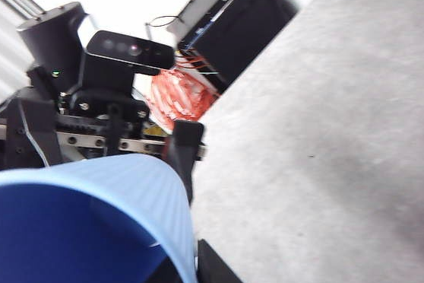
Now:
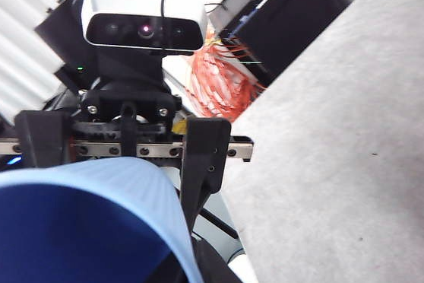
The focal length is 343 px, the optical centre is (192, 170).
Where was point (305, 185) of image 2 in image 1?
[253, 187]
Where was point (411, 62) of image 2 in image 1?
[343, 72]
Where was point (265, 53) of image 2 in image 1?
[221, 64]
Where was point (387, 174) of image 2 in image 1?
[322, 174]
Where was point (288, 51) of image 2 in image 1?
[243, 62]
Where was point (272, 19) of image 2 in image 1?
[227, 32]
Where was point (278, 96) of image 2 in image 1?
[229, 104]
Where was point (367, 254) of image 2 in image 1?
[305, 248]
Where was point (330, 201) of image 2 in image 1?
[274, 202]
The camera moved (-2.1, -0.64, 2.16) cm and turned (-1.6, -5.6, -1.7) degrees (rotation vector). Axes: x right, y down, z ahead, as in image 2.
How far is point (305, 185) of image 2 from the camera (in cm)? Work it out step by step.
Match in image 1: (253, 187)
Lens distortion: small
Without the rotation = (253, 187) rotated by (1.6, 5.6, 1.7) degrees = (288, 180)
Parallax in x = 288 − 305 = -17 px
Pixels from centre = 288 − 192 = 96 px
Depth = (focal length × move right − pixels from centre × move ahead) / parallax = (343 × (-2.1) − 96 × 2.16) / (-17) = (-720.3 − 207.36) / (-17) = -927.66 / (-17) = 54.6 cm
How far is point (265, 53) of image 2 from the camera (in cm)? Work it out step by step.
Match in image 1: (221, 64)
Lens distortion: small
Without the rotation = (221, 64) rotated by (1.6, 5.6, 1.7) degrees = (259, 53)
Parallax in x = 259 − 265 = -6 px, too small to triangulate
Depth by eye ≈ 164.5 cm
